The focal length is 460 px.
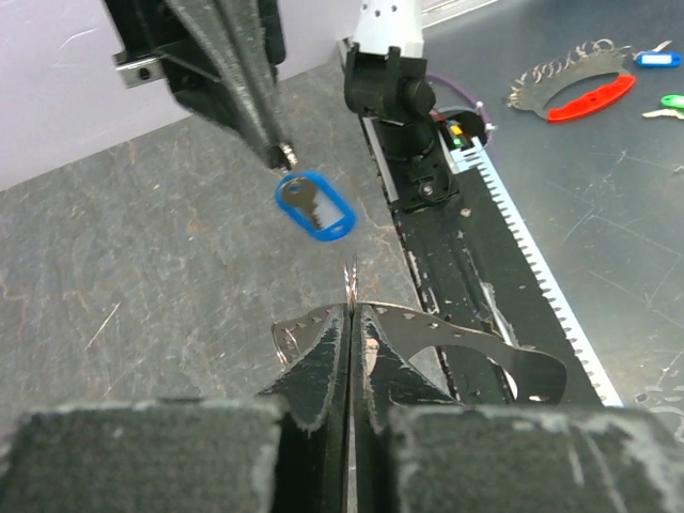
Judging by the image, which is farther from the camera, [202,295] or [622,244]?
[202,295]

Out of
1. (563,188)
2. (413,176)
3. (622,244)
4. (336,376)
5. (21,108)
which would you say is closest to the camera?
(336,376)

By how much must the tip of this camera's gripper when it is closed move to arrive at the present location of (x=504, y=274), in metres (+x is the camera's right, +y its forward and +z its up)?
(0.162, 0.313, 0.001)

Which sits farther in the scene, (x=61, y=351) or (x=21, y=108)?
(x=21, y=108)

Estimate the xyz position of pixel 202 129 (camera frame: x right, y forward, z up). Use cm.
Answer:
(-22.8, 76.4, 20.8)

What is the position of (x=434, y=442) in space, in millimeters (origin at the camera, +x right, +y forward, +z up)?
(6, 31, -13)

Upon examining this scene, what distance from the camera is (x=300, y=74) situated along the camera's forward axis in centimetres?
77.3

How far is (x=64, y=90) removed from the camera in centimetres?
76.7

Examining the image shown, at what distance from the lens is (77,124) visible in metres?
0.818

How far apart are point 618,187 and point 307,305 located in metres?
0.357

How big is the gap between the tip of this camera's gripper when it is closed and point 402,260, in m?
0.368

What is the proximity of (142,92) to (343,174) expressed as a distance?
42.3 centimetres

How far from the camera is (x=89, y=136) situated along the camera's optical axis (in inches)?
33.00

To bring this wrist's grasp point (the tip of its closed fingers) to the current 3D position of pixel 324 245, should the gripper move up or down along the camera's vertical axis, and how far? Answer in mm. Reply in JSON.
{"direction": "up", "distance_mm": 33}

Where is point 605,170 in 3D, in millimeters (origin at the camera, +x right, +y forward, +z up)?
(289, 494, 94)

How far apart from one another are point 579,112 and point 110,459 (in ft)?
2.030

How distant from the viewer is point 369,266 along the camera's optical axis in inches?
20.46

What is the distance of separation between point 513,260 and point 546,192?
9.5 centimetres

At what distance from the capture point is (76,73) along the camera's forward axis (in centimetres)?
75.0

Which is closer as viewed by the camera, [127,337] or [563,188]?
[563,188]

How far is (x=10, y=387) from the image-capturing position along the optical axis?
58.2 cm

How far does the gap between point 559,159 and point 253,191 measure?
39.1 cm

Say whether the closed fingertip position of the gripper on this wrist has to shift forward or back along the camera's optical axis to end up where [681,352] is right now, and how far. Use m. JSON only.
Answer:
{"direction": "forward", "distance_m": 0.226}

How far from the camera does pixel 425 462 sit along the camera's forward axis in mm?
31

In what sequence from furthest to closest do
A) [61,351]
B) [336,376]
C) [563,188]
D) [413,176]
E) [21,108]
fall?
[21,108], [61,351], [413,176], [563,188], [336,376]

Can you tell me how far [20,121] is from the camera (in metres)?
0.797

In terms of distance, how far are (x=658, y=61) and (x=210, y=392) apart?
65.1 cm
